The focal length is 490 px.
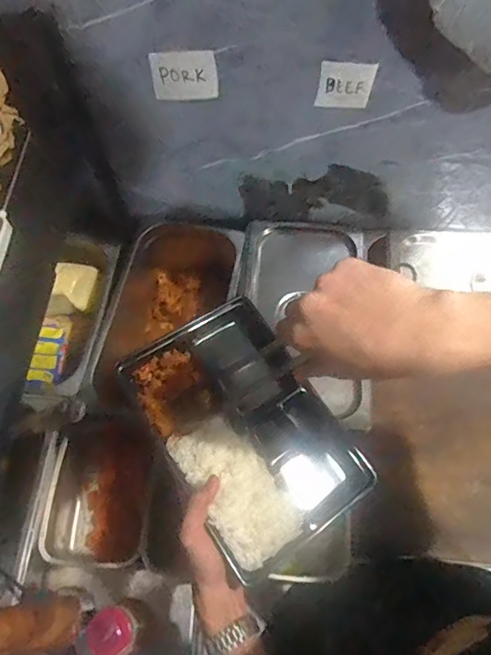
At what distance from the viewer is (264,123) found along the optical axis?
602 millimetres

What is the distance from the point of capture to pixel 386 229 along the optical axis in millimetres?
751

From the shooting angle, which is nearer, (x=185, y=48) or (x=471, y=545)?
(x=185, y=48)

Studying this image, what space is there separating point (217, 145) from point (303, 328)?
37.4 cm

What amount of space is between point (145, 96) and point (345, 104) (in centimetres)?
23.6

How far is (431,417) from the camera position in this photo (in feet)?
2.383

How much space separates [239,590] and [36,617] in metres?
0.249

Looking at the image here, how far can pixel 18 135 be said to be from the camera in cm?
56.6

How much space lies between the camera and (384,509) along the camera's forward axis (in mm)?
657

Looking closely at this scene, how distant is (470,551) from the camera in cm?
64.6

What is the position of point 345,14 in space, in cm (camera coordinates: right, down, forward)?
(9.9, -31.0, 48.4)

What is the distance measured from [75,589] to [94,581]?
0.99 inches

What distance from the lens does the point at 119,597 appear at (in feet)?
2.193

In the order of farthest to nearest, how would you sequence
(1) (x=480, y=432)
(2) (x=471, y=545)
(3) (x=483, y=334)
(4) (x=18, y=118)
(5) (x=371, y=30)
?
(1) (x=480, y=432), (2) (x=471, y=545), (4) (x=18, y=118), (5) (x=371, y=30), (3) (x=483, y=334)

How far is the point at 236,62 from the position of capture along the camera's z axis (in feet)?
1.754

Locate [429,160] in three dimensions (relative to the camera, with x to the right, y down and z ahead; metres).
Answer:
(0.238, -0.216, 0.632)

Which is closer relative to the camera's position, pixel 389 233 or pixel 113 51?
pixel 113 51

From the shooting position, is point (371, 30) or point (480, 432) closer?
point (371, 30)

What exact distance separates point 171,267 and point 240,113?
307mm

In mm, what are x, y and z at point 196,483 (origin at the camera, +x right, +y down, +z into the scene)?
(-50, 161, 505)

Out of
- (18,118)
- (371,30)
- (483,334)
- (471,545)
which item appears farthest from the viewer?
(471,545)

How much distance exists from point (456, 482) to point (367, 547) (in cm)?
16.5

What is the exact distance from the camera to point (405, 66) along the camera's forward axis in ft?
1.705
